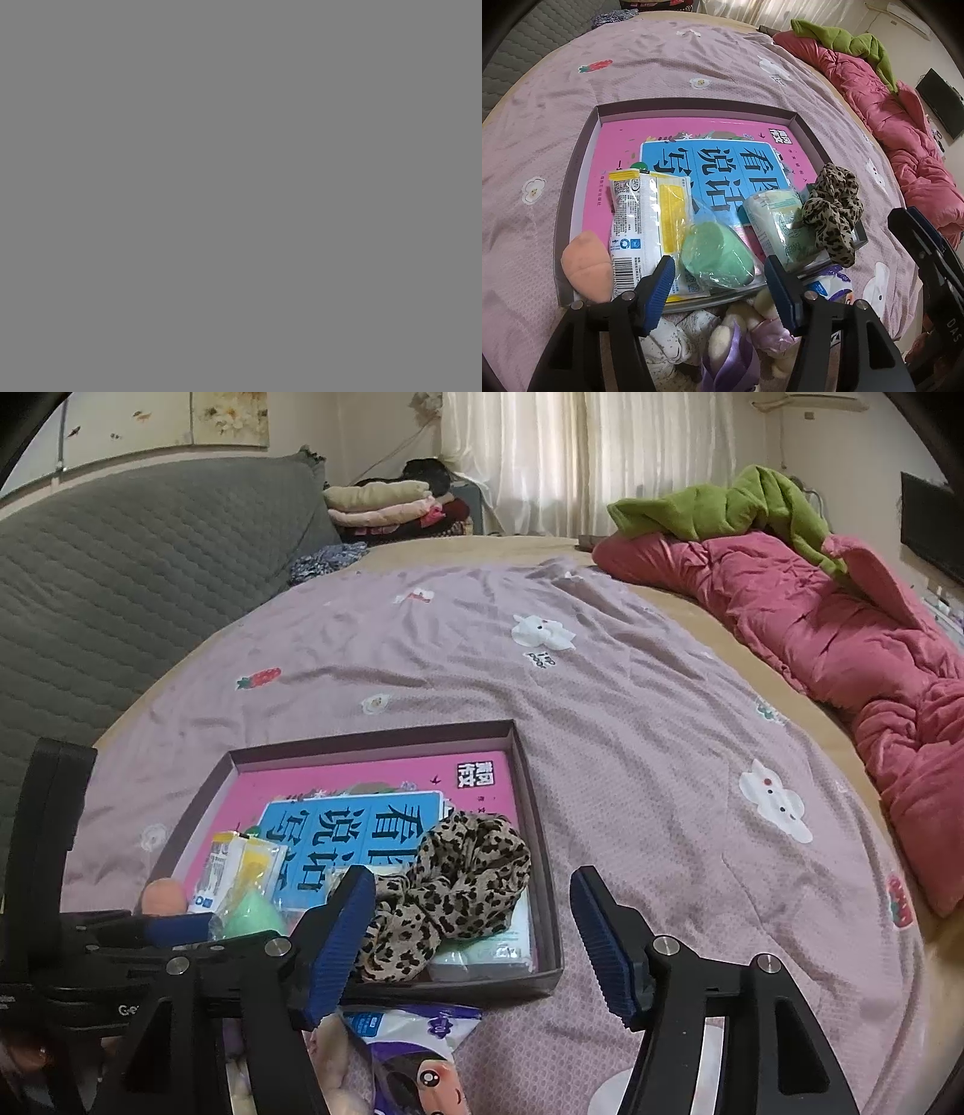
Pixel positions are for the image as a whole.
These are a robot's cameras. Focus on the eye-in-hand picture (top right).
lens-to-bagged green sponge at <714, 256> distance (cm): 11.4
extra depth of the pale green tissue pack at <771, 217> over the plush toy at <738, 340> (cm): 7.0
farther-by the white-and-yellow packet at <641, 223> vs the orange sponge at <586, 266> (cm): 4.4
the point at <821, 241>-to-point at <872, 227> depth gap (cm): 12.2
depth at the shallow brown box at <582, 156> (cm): 14.6
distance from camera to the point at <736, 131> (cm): 23.6
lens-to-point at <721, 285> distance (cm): 11.4
